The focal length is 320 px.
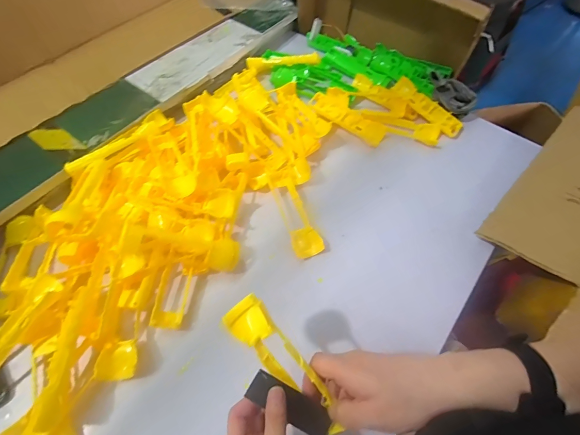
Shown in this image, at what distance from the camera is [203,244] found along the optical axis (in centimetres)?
48.6

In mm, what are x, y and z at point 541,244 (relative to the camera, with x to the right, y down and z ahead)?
(381, 41, 475)

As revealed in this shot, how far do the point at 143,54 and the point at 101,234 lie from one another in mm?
494

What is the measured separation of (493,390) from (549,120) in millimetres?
981

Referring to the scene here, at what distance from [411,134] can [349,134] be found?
125mm

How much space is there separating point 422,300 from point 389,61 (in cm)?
58.2

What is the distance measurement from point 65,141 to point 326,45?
1.976ft

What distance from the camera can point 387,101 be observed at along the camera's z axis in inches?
26.20

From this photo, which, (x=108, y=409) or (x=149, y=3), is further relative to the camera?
(x=149, y=3)

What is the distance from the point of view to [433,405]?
278 millimetres

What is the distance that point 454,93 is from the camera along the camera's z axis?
63.5 centimetres

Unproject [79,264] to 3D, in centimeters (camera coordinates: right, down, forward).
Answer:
(-31.9, 7.2, 48.9)

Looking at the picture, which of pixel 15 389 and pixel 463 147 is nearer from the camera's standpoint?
pixel 15 389

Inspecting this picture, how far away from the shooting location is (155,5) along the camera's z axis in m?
0.81

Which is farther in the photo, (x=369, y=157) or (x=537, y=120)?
(x=537, y=120)

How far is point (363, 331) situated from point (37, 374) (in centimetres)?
44.9

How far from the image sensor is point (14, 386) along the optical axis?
0.44 metres

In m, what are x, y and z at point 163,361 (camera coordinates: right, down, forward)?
(-0.181, 0.206, 0.460)

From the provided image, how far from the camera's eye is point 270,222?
1.831 feet

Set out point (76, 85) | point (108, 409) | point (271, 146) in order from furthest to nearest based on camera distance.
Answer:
1. point (76, 85)
2. point (271, 146)
3. point (108, 409)

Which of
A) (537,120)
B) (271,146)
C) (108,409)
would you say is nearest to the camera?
(108,409)

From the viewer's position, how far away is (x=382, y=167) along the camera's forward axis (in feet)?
2.01

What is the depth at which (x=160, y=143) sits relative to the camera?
1.885ft
